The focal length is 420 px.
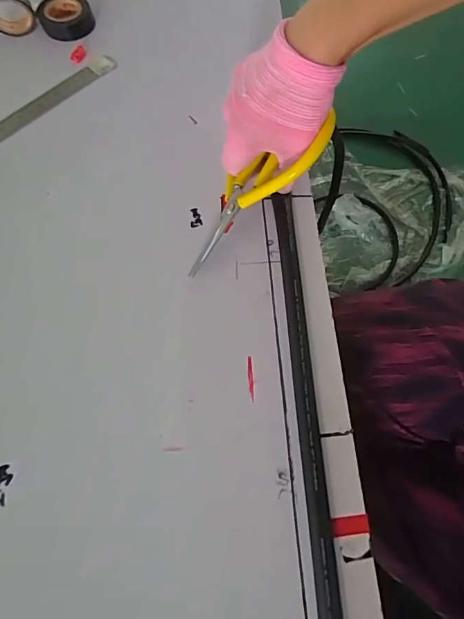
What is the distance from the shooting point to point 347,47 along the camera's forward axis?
23.5 cm

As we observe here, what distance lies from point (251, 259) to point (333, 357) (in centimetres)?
9.9

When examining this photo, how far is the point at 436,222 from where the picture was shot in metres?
1.06

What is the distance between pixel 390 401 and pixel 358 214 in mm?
747

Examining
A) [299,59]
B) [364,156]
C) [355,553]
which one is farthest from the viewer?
[364,156]

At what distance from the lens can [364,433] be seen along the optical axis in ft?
1.29

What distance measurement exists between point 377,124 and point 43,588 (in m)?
1.41

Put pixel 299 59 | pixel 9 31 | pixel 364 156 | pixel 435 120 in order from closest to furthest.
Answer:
pixel 299 59, pixel 9 31, pixel 364 156, pixel 435 120

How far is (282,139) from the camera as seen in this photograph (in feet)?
0.92

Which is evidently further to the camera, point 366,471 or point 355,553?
point 366,471

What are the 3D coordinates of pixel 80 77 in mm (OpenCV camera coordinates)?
(-145, -231, 396)

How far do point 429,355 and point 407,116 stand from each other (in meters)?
1.23

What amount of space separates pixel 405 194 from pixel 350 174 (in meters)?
0.17

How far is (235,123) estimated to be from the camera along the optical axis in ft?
0.94

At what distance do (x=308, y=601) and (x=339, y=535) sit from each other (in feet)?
0.12

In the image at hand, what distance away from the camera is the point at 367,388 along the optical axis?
378 millimetres

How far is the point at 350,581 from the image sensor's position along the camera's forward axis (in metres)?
0.28

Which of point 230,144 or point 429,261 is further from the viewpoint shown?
point 429,261

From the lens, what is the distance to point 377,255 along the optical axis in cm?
105.0

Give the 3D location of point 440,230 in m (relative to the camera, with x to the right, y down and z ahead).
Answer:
(0.578, -0.222, 1.055)

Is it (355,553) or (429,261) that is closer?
(355,553)

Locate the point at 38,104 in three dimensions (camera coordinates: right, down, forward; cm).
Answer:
(-18.0, -19.9, 39.3)

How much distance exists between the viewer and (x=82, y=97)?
38.7 centimetres
